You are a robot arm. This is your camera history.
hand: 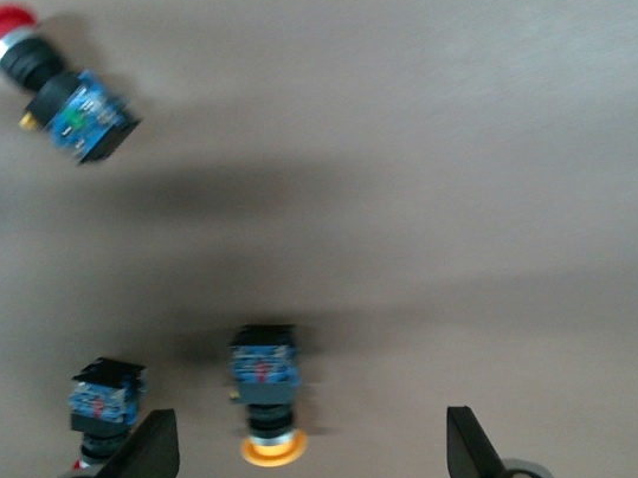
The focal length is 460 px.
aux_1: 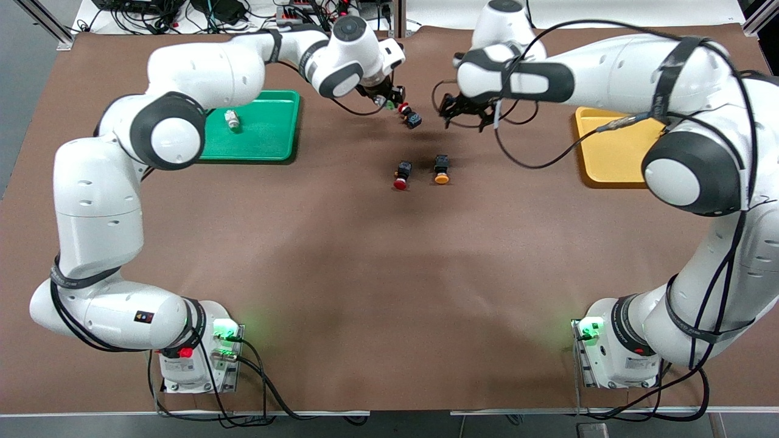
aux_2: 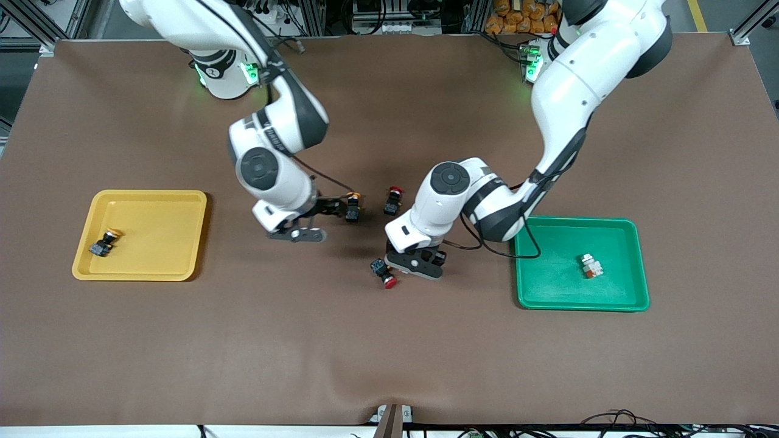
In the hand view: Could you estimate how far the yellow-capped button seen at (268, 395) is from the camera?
around 0.266 m

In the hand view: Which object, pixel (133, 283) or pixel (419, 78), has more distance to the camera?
pixel (133, 283)

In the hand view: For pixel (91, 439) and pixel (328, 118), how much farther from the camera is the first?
around 0.042 m

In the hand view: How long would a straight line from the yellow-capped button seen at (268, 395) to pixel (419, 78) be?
around 0.196 m

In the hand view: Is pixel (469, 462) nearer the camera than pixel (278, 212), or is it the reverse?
pixel (469, 462)

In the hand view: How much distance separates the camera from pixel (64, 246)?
around 0.292 m

